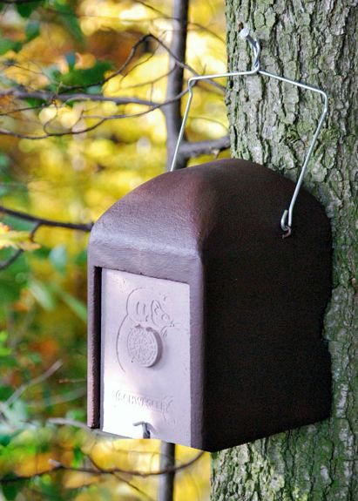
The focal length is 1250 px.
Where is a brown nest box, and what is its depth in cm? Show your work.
Location: (208, 308)
Endpoints: (187, 444), (232, 159)
Apparent size = sqrt((232 - 187)**2 + (444 - 159)**2) = 289 px
Physical size ~ 26.3 cm
Distance = focal length * physical size / apparent size = 1250 * 26.3 / 289 = 113.8 cm
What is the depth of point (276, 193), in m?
1.169
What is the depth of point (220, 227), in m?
1.102
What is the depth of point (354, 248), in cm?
120.0
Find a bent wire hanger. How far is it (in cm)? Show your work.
Location: (271, 75)
Endpoints: (239, 33), (290, 232)
Apparent size = sqrt((290 - 239)**2 + (232 - 33)**2) = 205 px
Physical size ~ 19.7 cm
Distance = focal length * physical size / apparent size = 1250 * 19.7 / 205 = 120.1 cm
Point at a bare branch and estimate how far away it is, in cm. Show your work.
Location: (33, 382)
Endpoints: (4, 402), (62, 362)
Apparent size = sqrt((62 - 4)**2 + (402 - 362)**2) = 70 px
Physical size ~ 9.4 cm
Distance = focal length * physical size / apparent size = 1250 * 9.4 / 70 = 167.9 cm
